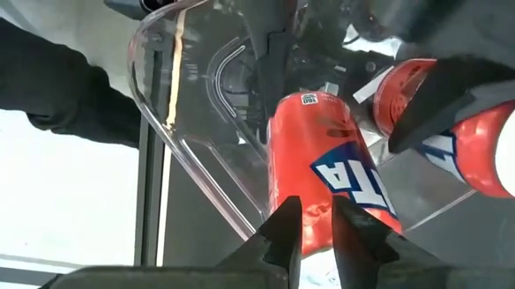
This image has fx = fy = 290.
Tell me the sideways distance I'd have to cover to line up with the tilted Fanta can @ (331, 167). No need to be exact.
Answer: 1 cm right
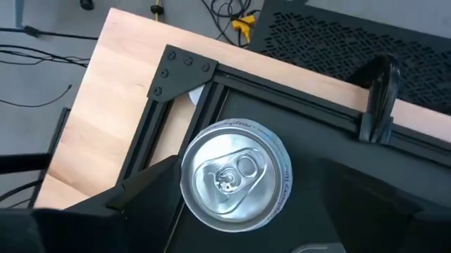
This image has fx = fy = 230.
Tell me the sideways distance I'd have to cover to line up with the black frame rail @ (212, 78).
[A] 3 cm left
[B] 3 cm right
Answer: [A] 3 cm left
